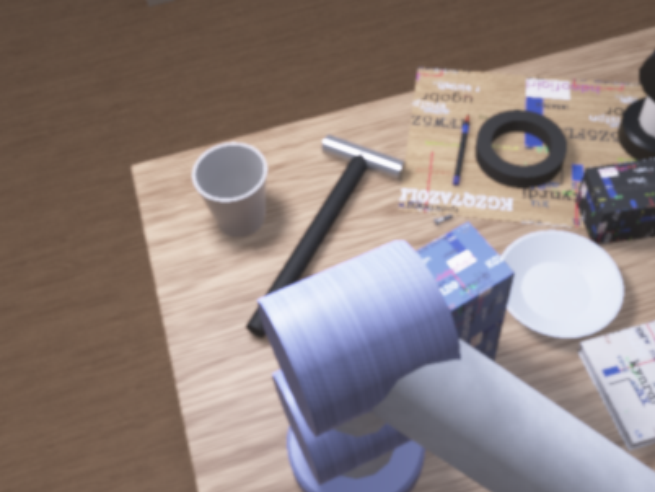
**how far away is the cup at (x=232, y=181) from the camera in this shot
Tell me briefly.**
102.9 cm, roughly.

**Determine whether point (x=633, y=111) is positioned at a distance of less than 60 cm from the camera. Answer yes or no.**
No.

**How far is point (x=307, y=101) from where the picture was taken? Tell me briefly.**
About 228.9 cm from the camera.

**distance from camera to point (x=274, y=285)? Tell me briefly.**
Close to 95.1 cm.

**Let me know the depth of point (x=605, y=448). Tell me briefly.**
Roughly 61.9 cm from the viewpoint.

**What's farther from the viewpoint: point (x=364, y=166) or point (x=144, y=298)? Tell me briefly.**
Point (x=144, y=298).

